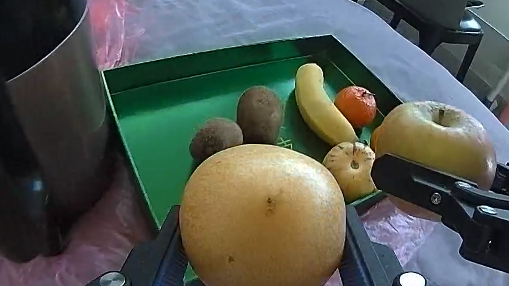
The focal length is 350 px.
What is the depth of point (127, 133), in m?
0.305
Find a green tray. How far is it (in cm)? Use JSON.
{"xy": [161, 101], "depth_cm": 34.1}
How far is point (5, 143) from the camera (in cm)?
14.7
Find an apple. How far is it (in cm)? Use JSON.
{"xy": [432, 134], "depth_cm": 15.5}
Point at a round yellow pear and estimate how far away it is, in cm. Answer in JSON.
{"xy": [262, 213], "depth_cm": 8.4}
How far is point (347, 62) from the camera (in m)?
0.433
